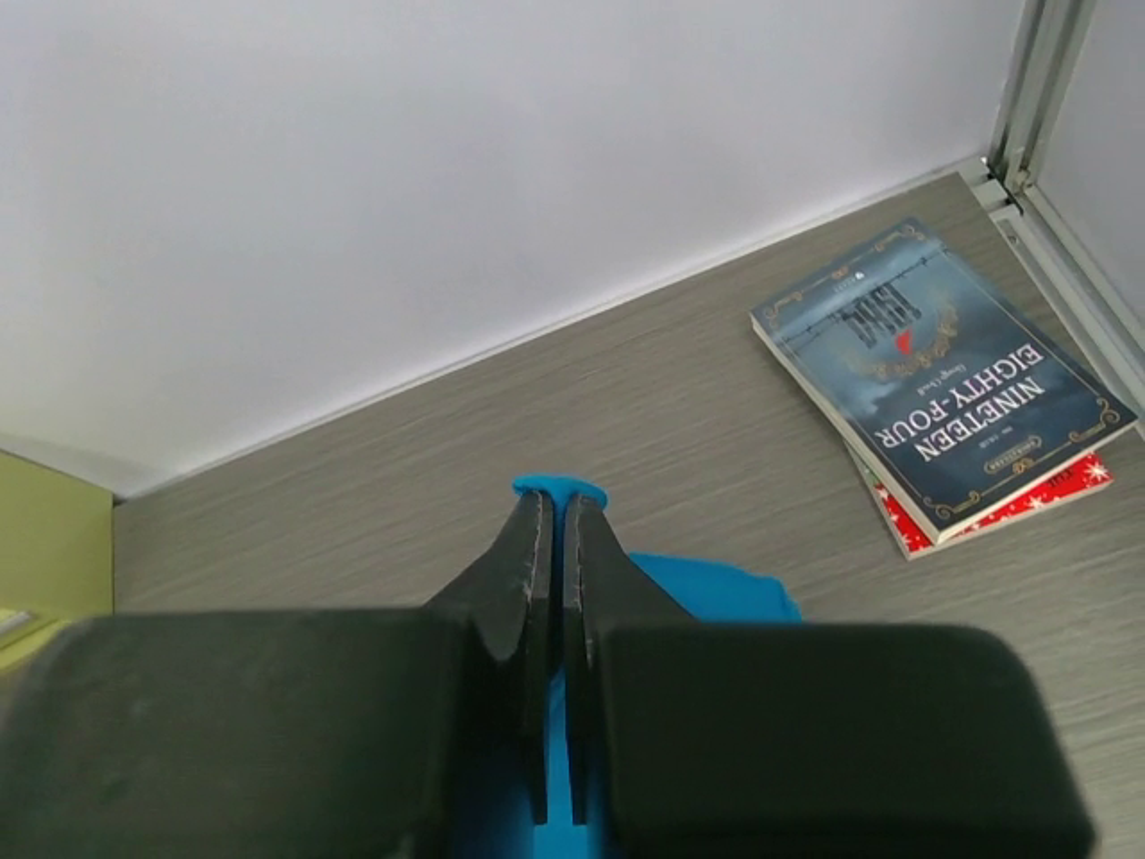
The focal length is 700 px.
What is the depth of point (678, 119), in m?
0.495
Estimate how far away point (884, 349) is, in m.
0.493
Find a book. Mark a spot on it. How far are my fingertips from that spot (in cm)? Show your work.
Where the fingertips would meet: pixel (562, 513), depth ≈ 14.9 cm
Book: pixel (963, 407), depth ≈ 46.0 cm
Forward = object depth - fingertip depth = 46.0 - 14.9 = 31.1 cm
Right of the fingertips ≈ 25.9 cm
Down from the fingertips ≈ -3.2 cm
Straight-line distance = √(forward² + right² + down²) = √(31.1² + 25.9² + (-3.2)²) = 40.6 cm
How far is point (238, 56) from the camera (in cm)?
39.3
